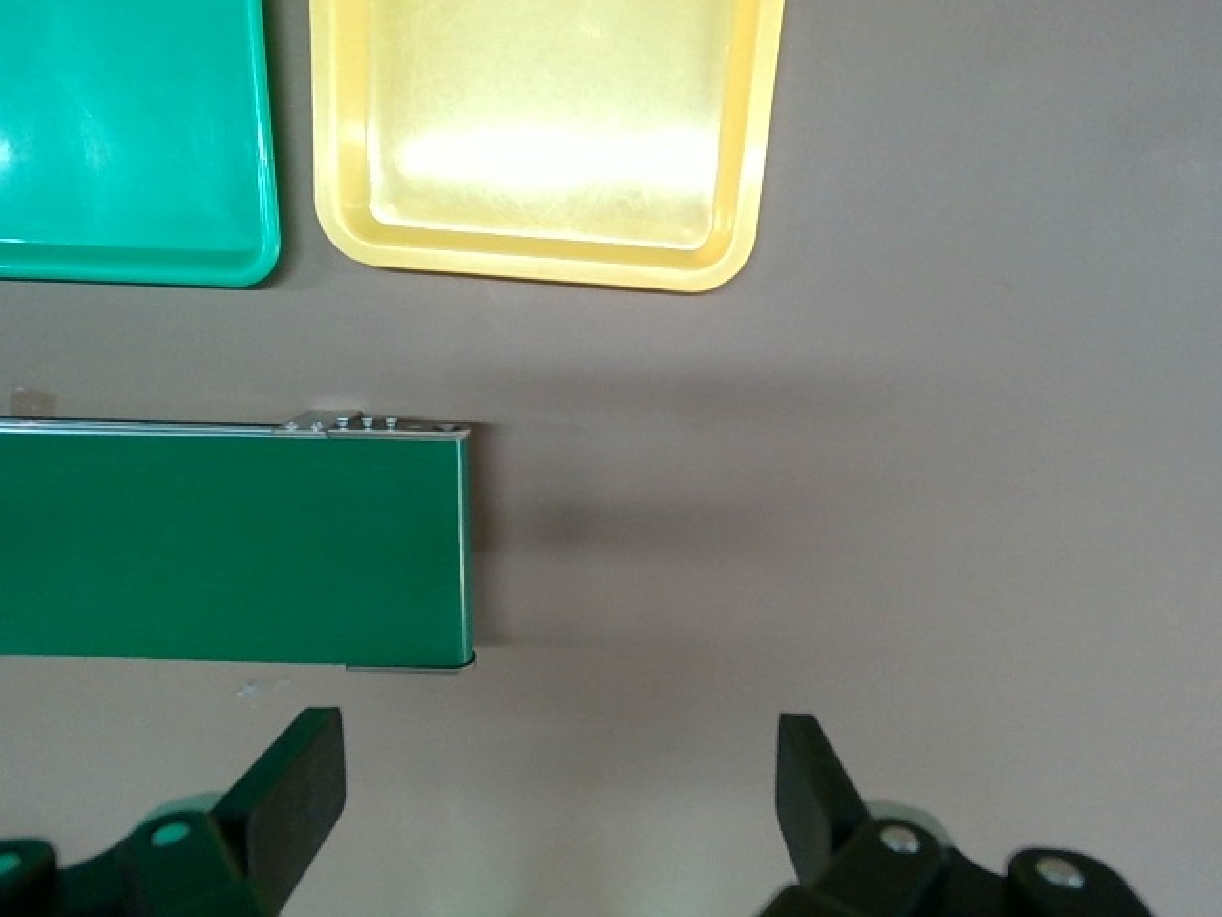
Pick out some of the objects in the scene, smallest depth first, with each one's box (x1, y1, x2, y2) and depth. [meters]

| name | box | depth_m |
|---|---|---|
| green tray | [0, 0, 281, 287] | 0.454 |
| yellow tray | [311, 0, 783, 292] | 0.454 |
| green tray | [0, 411, 474, 669] | 0.455 |

